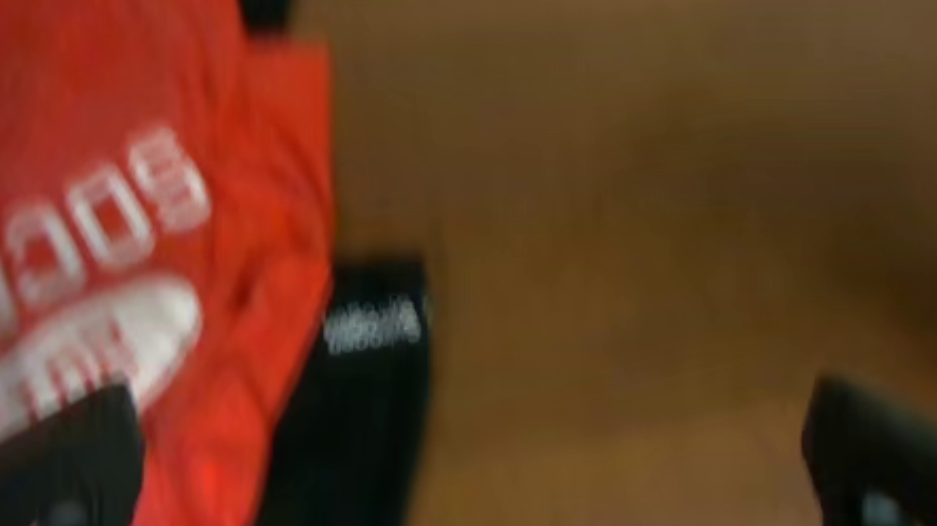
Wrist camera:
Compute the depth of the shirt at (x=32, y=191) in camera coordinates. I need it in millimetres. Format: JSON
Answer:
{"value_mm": 363}
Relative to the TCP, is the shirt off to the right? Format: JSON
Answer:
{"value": false}
